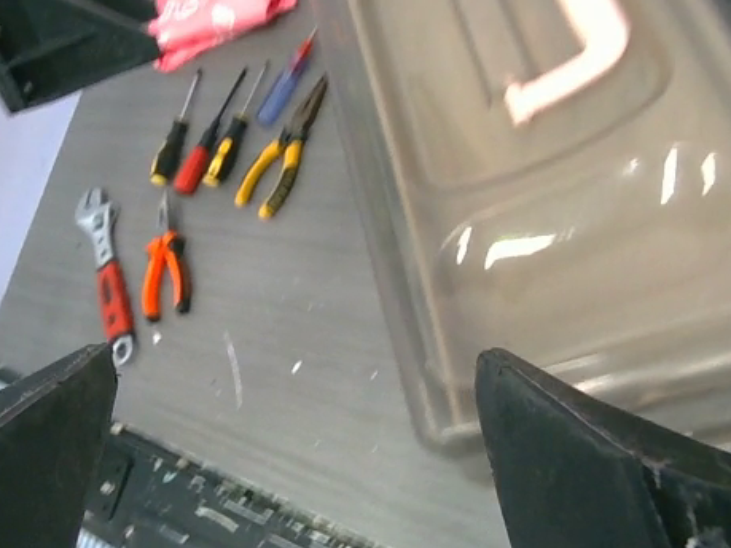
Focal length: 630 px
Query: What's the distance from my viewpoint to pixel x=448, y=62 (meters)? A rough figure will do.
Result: 0.34 m
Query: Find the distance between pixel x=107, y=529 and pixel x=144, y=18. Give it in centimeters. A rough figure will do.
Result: 50 cm
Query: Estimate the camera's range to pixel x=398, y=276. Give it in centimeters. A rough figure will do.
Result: 32 cm
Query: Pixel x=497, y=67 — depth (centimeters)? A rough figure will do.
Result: 32 cm
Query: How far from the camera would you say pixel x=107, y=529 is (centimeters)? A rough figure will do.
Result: 62 cm
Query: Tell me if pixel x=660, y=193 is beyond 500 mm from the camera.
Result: no
